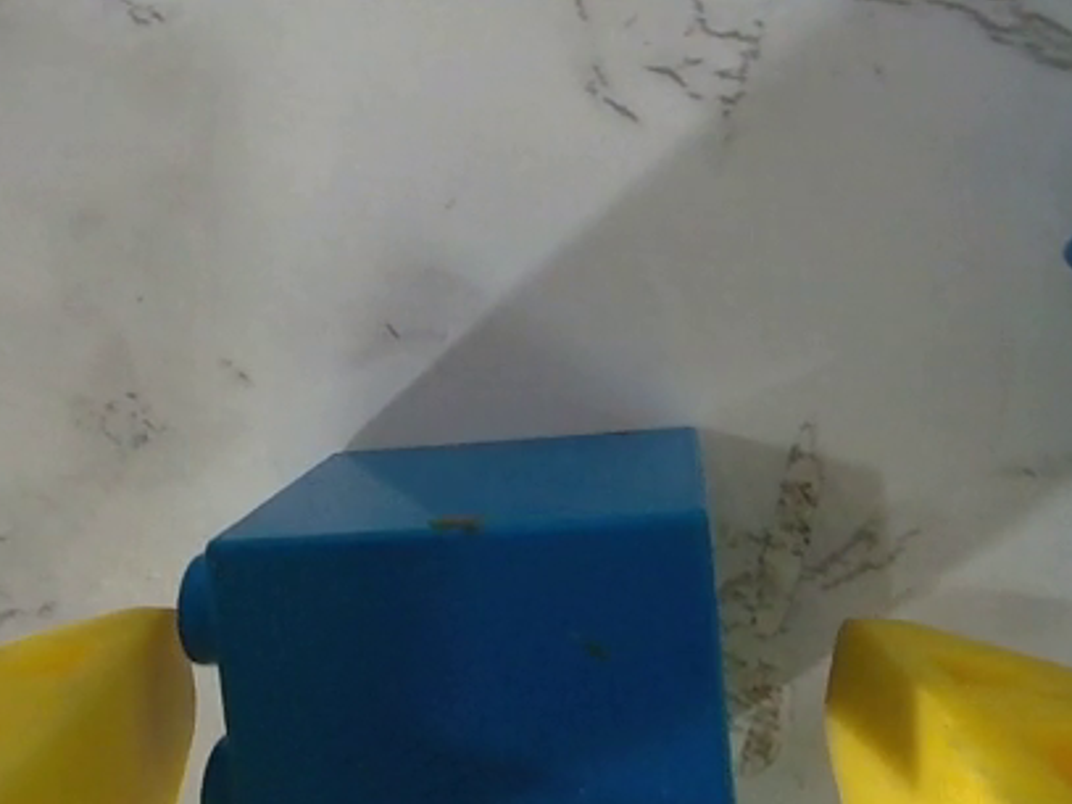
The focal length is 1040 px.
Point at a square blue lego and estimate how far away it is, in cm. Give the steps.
Location: (462, 636)
Endpoints: (225, 696), (719, 660)
Span in pixels = sqrt((719 - 225)**2 + (696 - 660)**2) = 495 px
Actual span ~ 3.7 cm
Depth = focal length * actual span / span in pixels = 1040 * 3.7 / 495 = 7.8 cm
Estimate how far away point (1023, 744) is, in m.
0.068
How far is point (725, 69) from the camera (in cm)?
10.2
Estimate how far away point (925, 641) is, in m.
0.083
